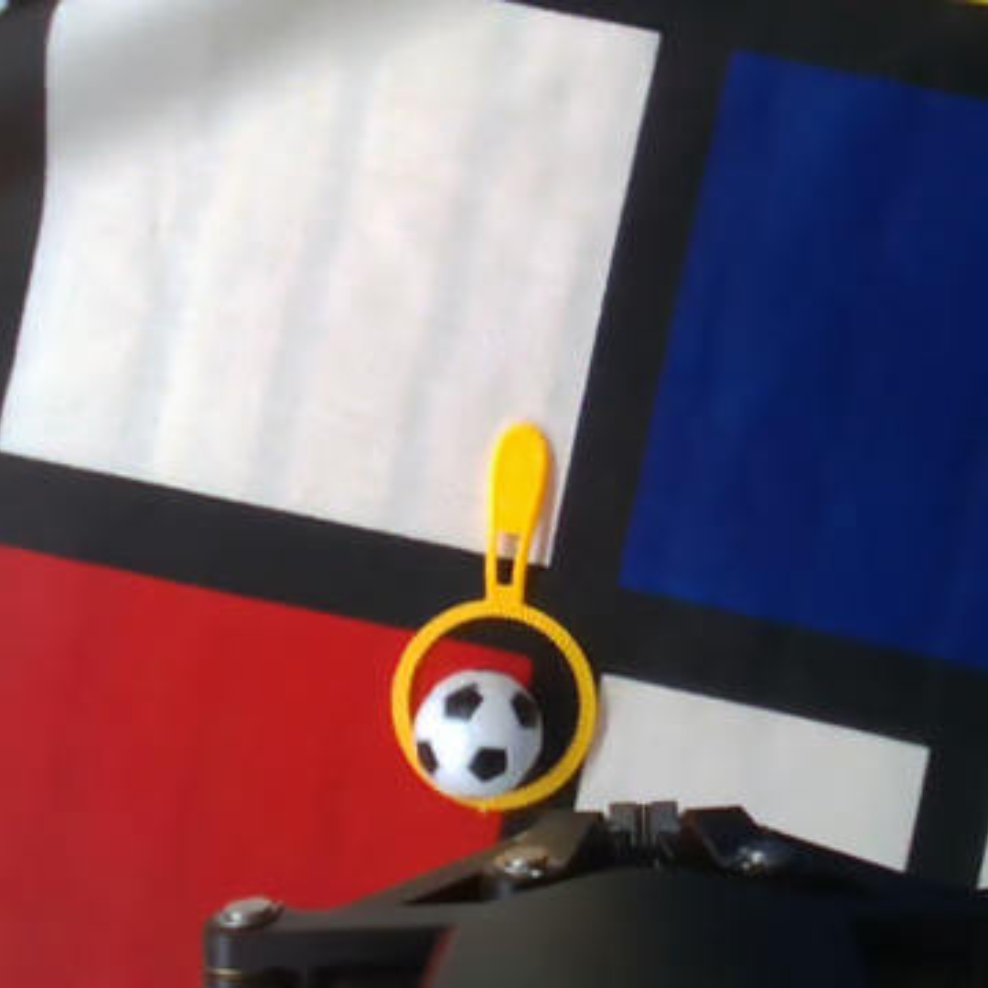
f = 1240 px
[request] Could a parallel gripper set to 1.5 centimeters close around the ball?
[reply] no
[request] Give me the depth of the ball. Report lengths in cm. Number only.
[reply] 33.2
